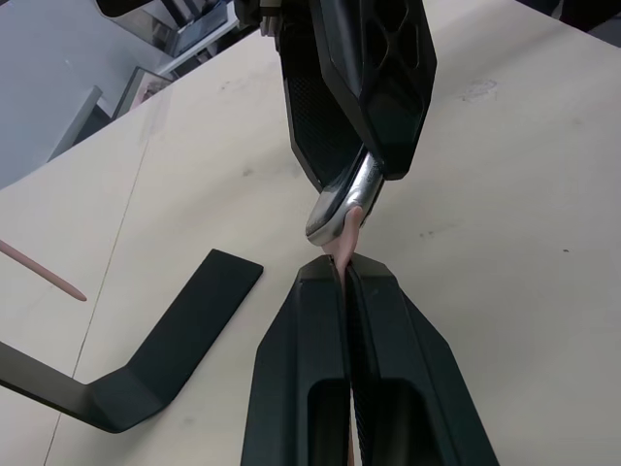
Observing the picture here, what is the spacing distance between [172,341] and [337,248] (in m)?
0.21

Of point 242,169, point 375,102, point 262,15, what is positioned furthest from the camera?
point 242,169

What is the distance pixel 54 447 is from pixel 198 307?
130 mm

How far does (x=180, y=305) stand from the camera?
276mm

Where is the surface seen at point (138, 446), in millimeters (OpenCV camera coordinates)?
(-97, 123, 215)

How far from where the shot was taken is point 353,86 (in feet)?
0.28

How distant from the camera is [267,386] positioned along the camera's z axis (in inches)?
2.40

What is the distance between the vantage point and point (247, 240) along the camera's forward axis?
0.29m

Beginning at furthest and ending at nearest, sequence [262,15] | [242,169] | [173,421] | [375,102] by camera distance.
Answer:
1. [242,169]
2. [173,421]
3. [262,15]
4. [375,102]

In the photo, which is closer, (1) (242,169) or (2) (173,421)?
(2) (173,421)

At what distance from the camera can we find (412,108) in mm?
91

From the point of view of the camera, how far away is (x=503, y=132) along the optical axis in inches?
8.93

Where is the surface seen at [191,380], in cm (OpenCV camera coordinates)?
(-7.0, 8.9, 22.8)

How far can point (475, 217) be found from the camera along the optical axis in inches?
7.78

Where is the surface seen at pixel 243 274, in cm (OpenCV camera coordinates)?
(-4.5, 2.9, 26.1)

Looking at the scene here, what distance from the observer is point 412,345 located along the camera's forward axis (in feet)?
0.21

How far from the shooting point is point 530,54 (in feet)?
0.85

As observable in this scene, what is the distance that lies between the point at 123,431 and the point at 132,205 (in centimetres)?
28.9

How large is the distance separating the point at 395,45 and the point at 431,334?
0.07 meters

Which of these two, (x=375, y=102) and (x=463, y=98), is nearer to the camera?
(x=375, y=102)

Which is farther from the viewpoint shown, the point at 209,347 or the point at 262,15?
the point at 209,347

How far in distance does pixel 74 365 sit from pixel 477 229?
31.4cm

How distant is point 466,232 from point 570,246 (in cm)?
4.6
